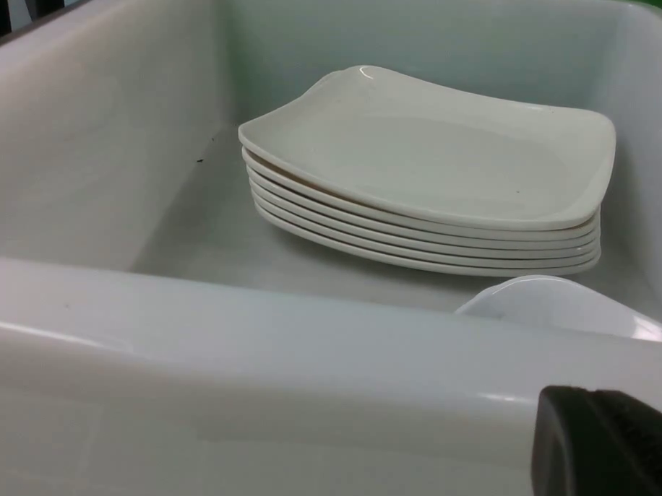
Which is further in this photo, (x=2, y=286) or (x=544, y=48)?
(x=544, y=48)

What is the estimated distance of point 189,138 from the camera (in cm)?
53.9

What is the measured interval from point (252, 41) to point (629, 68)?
32.4cm

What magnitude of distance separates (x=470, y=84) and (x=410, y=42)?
0.07m

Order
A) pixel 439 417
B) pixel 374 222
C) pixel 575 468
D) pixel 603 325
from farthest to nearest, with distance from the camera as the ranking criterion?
pixel 374 222
pixel 603 325
pixel 439 417
pixel 575 468

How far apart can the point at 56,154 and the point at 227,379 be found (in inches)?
8.80

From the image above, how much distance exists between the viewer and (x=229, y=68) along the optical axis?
0.61m

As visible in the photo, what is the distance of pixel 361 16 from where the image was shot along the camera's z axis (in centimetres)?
57.8

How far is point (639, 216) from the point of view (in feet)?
1.54

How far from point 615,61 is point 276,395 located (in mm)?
525

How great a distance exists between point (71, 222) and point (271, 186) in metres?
0.12

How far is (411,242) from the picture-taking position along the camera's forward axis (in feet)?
1.28

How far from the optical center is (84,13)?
0.37 meters

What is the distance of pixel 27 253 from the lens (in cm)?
30.1

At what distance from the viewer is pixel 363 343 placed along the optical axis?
0.468ft

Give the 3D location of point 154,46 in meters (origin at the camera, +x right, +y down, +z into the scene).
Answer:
(-0.118, -0.135, 0.444)

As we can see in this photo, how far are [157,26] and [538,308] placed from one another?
1.011ft

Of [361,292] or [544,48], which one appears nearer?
[361,292]

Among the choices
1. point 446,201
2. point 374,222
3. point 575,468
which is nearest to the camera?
point 575,468

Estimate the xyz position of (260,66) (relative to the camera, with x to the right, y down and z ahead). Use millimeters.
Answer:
(-65, -168, 610)

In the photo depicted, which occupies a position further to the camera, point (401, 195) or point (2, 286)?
point (401, 195)

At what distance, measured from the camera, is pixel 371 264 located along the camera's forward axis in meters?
0.44

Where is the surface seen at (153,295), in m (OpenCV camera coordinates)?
(-0.041, 0.011, 0.154)
